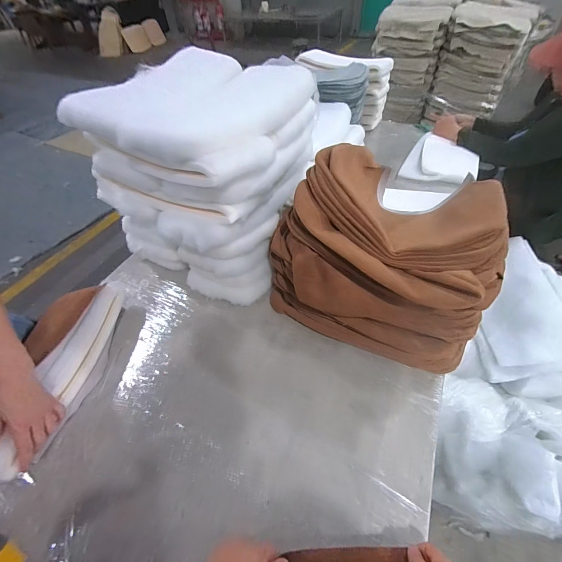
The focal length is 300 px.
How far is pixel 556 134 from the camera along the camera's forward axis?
1.177 metres

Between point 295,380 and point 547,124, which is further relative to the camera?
point 547,124

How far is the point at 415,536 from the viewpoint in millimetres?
516

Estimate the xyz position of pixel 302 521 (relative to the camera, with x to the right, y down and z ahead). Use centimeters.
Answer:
(3.8, 43.2, 53.4)

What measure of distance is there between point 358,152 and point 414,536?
0.761m

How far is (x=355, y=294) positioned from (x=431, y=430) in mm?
331

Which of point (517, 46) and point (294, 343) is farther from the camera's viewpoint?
point (517, 46)

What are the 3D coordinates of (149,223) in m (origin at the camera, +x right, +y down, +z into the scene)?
(-0.362, -0.158, 0.835)

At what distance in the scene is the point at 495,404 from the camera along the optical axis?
950 mm

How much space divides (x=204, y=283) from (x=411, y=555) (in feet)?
2.317

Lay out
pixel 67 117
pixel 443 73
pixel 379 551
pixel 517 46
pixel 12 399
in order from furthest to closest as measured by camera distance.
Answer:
pixel 443 73 → pixel 517 46 → pixel 67 117 → pixel 12 399 → pixel 379 551

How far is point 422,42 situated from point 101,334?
97.25 inches

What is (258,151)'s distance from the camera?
2.019 feet

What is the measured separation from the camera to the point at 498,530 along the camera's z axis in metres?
0.898

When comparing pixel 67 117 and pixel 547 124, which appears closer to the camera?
pixel 67 117

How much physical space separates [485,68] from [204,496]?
2678mm

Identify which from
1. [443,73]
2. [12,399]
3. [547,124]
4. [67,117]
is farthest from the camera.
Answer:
[443,73]

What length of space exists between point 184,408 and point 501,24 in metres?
2.593

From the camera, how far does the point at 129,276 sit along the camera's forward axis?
0.966m

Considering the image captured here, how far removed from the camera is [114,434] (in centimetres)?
65.3

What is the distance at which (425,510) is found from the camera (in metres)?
0.542

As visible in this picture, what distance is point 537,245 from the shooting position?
4.478ft

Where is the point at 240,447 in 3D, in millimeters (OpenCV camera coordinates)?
(-84, 347, 624)
